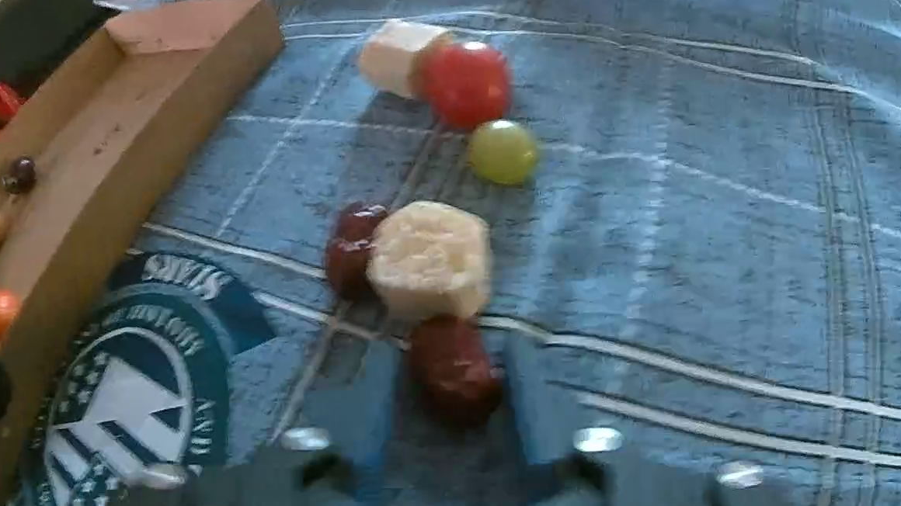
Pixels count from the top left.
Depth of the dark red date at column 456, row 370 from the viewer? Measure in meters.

0.11 meters

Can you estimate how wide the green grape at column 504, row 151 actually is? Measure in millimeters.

23 millimeters

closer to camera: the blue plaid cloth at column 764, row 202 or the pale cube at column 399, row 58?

the blue plaid cloth

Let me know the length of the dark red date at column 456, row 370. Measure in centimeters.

3 centimeters

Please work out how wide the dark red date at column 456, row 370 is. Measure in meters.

0.02 meters

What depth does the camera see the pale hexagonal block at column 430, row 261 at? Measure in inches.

5 inches

